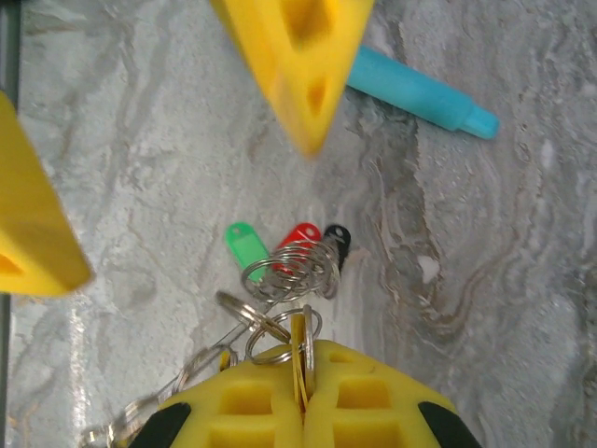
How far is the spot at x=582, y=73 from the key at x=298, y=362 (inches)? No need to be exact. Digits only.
19
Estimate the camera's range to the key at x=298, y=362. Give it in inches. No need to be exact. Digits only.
3
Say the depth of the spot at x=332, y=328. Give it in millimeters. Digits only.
260
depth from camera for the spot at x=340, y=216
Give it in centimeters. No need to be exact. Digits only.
29
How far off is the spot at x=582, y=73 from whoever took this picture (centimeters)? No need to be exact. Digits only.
39
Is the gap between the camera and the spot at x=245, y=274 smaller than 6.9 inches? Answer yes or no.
No
